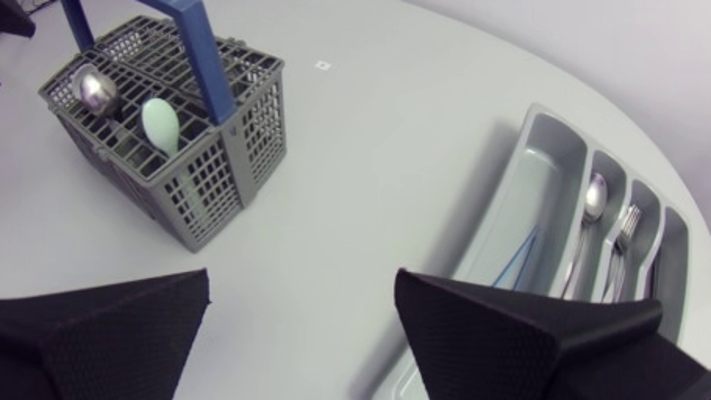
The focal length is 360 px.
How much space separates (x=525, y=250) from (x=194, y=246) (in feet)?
1.037

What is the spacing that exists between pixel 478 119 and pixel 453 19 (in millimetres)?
261

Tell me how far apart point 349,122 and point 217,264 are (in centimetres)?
21.3

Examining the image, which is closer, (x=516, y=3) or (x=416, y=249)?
(x=416, y=249)

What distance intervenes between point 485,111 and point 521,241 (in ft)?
0.604

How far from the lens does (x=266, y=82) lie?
0.828ft

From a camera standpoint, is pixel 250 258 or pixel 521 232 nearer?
pixel 250 258

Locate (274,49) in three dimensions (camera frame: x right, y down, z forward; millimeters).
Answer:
(-112, -217, 468)

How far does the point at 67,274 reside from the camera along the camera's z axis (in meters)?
0.263

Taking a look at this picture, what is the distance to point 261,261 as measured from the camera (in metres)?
0.301

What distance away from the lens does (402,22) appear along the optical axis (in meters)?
0.536

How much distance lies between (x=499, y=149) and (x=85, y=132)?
424 mm

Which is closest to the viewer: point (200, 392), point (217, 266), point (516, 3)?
point (200, 392)

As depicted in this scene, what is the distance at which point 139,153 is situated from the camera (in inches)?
8.11

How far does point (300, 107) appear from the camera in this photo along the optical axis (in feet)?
1.332

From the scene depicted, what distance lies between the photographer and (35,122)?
1.187ft

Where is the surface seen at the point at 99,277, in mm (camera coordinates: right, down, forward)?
(-240, 78, 269)

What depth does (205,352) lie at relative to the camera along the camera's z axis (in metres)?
0.251

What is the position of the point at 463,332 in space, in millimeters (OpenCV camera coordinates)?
(24, 29, 72)

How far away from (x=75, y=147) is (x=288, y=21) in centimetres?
37.5

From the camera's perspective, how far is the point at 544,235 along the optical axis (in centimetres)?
33.7

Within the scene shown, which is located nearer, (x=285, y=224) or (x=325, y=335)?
(x=325, y=335)

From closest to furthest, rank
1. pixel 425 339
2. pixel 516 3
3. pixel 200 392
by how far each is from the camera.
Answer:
pixel 425 339, pixel 200 392, pixel 516 3
